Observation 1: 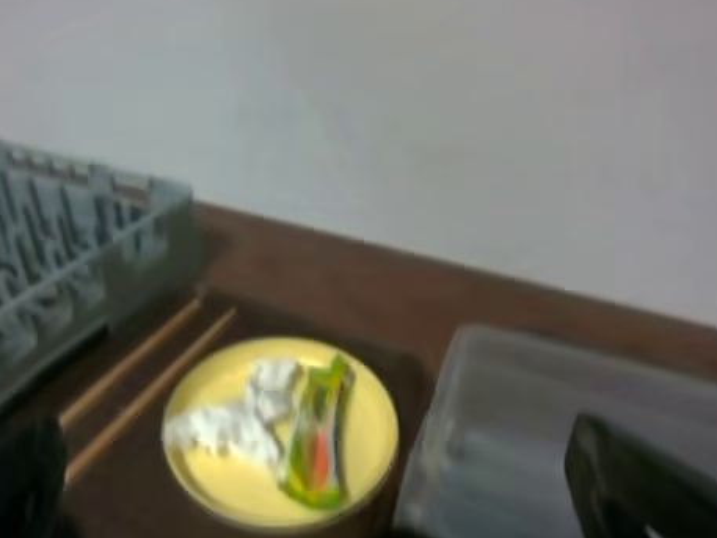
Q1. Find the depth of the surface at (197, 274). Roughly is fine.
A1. Somewhere near 59 centimeters.

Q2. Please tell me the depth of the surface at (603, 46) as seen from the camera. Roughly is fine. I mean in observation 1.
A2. Roughly 50 centimeters.

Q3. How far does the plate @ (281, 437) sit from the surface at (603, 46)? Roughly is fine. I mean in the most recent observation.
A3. About 46 centimeters.

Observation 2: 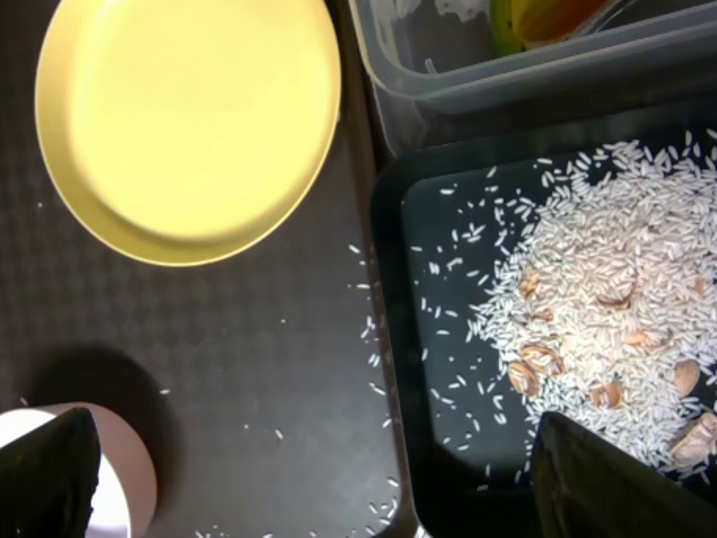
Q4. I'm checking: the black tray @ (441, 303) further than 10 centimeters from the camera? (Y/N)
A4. Y

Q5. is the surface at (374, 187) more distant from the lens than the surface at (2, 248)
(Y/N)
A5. N

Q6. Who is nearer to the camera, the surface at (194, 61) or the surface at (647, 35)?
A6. It's the surface at (647, 35).

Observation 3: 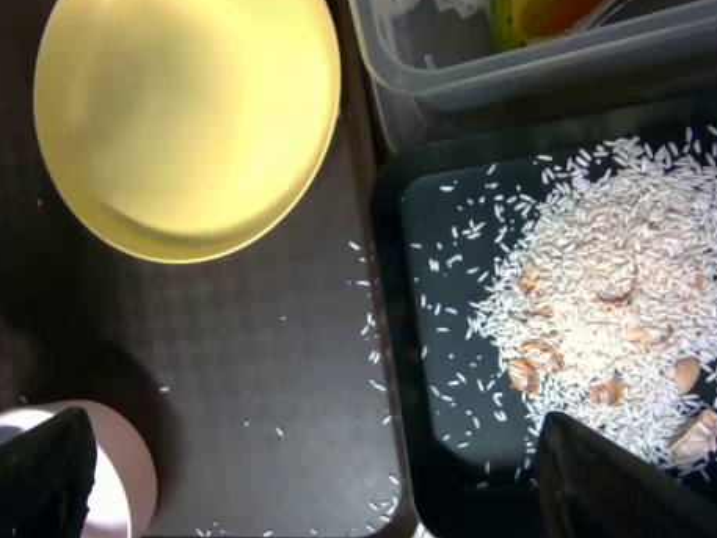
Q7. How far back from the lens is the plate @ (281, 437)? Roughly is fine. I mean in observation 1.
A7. About 40 centimeters.

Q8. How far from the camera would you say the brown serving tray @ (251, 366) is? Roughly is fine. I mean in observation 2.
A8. Approximately 29 centimeters.

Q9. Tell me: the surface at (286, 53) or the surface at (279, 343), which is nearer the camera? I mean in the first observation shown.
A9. the surface at (279, 343)

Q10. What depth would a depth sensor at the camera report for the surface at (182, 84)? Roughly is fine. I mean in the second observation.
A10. 28 centimeters.

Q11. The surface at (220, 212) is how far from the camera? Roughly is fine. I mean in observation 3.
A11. It's 28 centimeters away.

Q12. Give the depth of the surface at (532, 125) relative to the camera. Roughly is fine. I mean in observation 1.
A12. It's about 55 centimeters away.

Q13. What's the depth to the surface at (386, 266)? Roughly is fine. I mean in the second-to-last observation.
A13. About 27 centimeters from the camera.

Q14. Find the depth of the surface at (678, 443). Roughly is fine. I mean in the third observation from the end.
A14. 38 centimeters from the camera.

